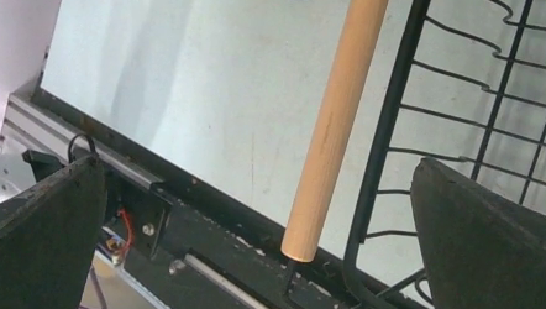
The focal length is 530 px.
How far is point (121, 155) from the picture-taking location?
2.247 ft

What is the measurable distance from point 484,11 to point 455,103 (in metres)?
0.076

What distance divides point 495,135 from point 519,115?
0.023 metres

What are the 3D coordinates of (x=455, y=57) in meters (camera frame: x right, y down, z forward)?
(0.148, -0.079, 0.430)

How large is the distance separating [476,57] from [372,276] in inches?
8.07

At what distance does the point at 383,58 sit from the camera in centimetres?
46.7

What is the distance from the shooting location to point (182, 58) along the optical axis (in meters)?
0.618

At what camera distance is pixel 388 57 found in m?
0.463

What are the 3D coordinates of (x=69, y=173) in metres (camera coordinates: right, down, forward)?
(-0.048, 0.004, 0.124)

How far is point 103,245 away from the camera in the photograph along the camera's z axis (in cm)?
67.7

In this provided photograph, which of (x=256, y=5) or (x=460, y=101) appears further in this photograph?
(x=256, y=5)

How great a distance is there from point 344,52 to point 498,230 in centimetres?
18.1

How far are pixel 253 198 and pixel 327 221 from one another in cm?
8.9

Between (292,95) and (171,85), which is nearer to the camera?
(292,95)

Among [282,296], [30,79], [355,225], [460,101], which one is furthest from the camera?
[30,79]

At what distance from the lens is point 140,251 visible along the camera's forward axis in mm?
648

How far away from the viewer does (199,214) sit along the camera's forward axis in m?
0.595

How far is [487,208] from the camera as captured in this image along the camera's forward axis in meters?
0.104

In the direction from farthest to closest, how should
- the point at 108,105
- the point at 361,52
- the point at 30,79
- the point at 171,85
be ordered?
1. the point at 30,79
2. the point at 108,105
3. the point at 171,85
4. the point at 361,52

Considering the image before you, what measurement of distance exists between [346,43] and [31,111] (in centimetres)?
67.3

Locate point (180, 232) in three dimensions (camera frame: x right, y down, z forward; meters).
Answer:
(-0.104, 0.087, 0.611)

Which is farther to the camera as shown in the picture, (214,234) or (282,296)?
(214,234)

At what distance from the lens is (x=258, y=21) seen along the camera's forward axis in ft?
1.806
